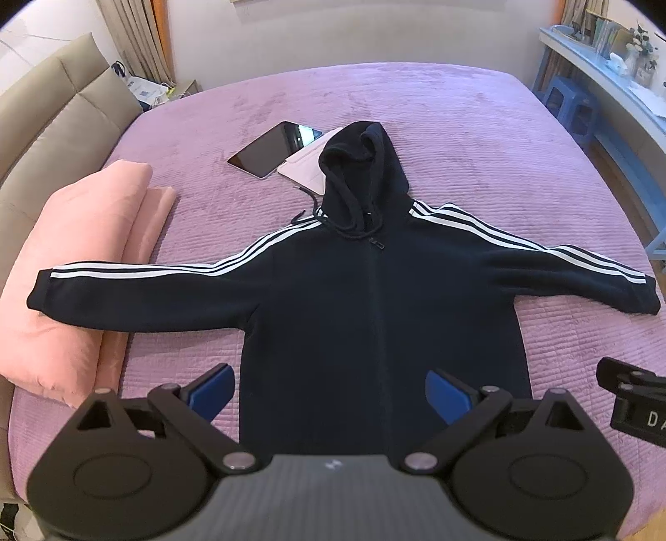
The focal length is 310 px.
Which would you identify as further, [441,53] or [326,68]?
[441,53]

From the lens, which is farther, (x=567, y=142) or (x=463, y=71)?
(x=463, y=71)

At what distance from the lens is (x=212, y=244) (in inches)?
26.03

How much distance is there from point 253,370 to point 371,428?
21.8 centimetres

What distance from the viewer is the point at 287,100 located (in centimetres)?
96.0

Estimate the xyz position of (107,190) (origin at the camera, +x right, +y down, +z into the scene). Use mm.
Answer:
(-517, -236, 541)

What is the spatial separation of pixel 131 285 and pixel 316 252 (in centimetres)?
38.2

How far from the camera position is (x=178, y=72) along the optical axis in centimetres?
145.0

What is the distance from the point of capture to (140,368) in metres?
0.539

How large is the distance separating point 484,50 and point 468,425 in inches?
89.98

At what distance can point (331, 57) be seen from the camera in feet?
4.935

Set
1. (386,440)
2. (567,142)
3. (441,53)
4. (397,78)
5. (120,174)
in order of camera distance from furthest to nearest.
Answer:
(441,53) > (397,78) > (567,142) > (120,174) > (386,440)

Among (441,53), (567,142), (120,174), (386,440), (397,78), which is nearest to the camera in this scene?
(386,440)

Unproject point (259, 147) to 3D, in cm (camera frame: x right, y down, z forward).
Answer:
(-21.5, -42.9, 81.7)

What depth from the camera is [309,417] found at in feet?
1.531

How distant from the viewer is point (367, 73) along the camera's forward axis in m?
1.019

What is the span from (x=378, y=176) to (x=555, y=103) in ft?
6.195

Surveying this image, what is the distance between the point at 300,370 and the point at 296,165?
520 millimetres

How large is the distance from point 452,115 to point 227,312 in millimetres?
880

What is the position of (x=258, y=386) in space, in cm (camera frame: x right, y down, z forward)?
(-12.6, 15.6, 49.5)

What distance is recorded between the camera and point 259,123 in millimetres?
893

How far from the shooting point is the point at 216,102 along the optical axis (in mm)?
1039

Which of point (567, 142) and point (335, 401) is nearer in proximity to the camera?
point (335, 401)
